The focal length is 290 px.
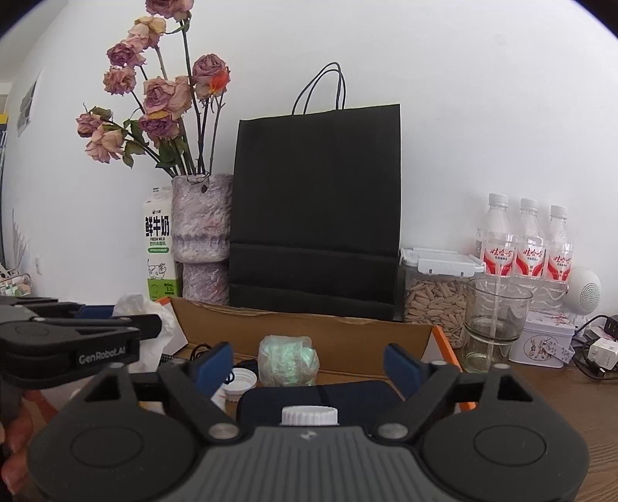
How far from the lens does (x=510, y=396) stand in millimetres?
70

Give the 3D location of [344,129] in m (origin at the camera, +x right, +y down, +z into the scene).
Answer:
(0.046, -0.202, 0.348)

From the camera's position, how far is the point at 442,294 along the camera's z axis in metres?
0.352

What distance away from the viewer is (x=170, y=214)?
491 millimetres

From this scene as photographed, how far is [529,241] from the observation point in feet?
1.142

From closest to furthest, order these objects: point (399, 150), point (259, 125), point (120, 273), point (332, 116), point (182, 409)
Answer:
1. point (182, 409)
2. point (399, 150)
3. point (332, 116)
4. point (259, 125)
5. point (120, 273)

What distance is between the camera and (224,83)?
0.281m

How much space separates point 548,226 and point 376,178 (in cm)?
31.5

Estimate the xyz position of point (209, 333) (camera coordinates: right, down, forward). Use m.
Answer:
(-0.127, 0.068, 0.345)

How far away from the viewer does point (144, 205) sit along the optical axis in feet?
1.612

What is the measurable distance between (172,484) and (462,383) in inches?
3.29

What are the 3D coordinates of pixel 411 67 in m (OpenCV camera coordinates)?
(0.178, -0.372, 0.380)

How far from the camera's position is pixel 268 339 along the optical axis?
27.8 cm

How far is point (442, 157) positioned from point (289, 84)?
0.310 metres

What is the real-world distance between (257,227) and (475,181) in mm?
361

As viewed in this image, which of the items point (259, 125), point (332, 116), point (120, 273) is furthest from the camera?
point (120, 273)

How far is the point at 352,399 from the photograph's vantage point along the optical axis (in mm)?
225

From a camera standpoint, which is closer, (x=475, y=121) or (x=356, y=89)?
(x=475, y=121)

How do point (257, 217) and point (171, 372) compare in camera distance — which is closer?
point (171, 372)

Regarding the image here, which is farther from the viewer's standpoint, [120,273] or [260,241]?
[120,273]

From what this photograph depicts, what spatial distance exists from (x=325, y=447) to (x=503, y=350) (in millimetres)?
332

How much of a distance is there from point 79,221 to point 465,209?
3.685 ft

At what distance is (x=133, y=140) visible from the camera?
398mm
